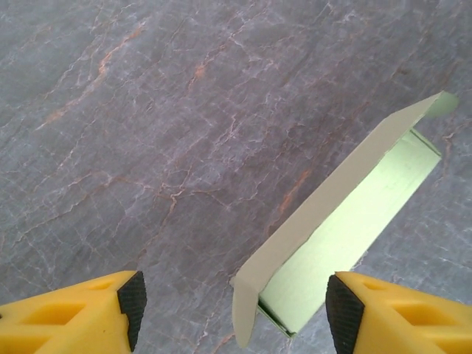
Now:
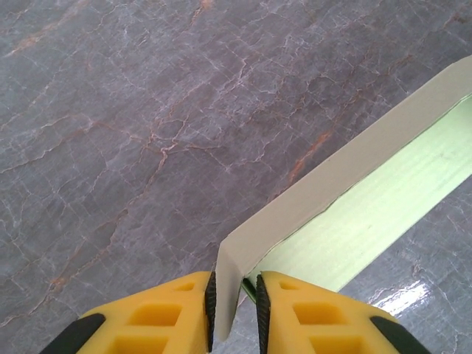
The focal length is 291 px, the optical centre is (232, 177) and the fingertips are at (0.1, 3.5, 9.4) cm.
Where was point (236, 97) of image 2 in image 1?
[229, 147]
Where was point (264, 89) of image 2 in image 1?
[252, 139]
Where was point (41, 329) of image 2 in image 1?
out of view
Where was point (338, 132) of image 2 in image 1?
[316, 169]
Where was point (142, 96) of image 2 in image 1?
[152, 152]
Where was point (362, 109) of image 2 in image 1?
[334, 148]
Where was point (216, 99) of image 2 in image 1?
[213, 151]
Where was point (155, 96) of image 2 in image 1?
[163, 152]
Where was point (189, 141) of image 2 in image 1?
[193, 187]
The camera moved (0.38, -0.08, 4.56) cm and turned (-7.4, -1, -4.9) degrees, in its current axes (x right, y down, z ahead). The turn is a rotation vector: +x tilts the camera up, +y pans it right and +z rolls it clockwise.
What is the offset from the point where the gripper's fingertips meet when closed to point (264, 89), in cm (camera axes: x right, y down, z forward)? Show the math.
Same point in image 1: (252, 139)
Lens distortion: small
Without the rotation = (252, 139) rotated by (7.4, 1, 4.9) degrees = (263, 102)
Shift in y = 102 - 89 = 13 px
Pixels from centre = 102 - 177 = -75 px
Depth = (focal length * move down - pixels from centre * move ahead) / shift = (291 * (-0.08) - (-75) * 4.56) / 13 = (-23.28 - (-342)) / 13 = 318.72 / 13 = 24.5 cm
Right of the camera = (x - centre x) * depth / focal length = (264 - 232) * 24.5 / 291 = 2.7 cm
Down from the camera = (y - centre y) * depth / focal length = (89 - 177) * 24.5 / 291 = -7.4 cm
From the fingertips = (right, down, depth) - fingertips = (2.7, -7.4, 24.5) - (0.1, 3.5, 9.4) = (2.6, -10.9, 15.1) cm
Between the fingers? no
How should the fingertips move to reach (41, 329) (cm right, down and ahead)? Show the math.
Same point in image 1: out of view, so can't triangulate
Depth: about 20.2 cm
Right of the camera: about -13.4 cm
Down from the camera: about 10.7 cm
From the fingertips = (right, down, depth) - fingertips = (-13.4, 10.7, 20.2) - (0.1, 3.5, 9.4) = (-13.5, 7.2, 10.8) cm
Between the fingers? no
